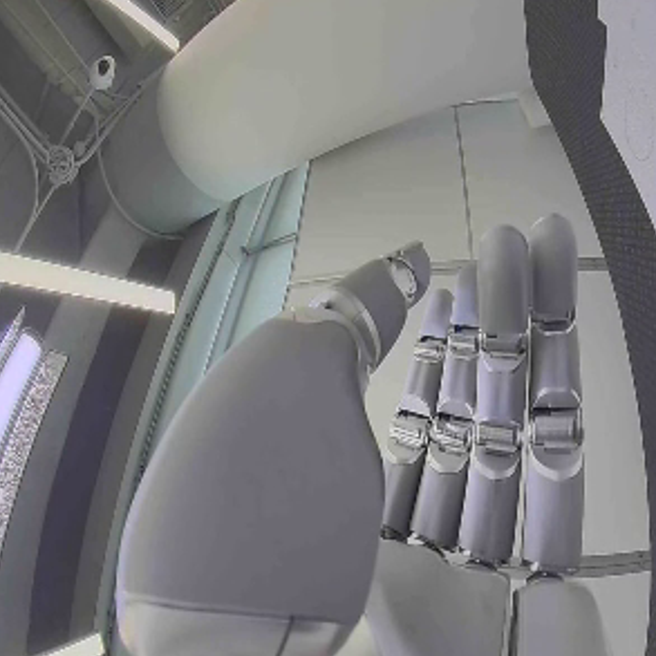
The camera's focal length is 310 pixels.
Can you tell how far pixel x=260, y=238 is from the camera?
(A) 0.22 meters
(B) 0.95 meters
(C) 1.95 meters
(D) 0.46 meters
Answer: (C)
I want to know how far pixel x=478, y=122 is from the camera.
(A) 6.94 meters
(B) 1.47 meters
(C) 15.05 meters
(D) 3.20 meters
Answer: (B)
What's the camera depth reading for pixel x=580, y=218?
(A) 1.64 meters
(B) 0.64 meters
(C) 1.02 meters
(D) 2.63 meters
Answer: (C)
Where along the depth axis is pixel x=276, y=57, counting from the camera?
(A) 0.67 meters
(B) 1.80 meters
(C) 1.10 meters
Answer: (C)
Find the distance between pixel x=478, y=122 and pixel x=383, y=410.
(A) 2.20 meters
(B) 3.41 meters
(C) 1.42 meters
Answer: (C)
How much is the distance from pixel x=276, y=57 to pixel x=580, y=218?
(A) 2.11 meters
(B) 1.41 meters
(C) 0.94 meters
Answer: (B)
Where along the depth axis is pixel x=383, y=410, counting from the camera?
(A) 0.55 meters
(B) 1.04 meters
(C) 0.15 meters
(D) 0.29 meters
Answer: (B)
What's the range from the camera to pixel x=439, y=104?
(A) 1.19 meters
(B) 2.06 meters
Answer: (A)
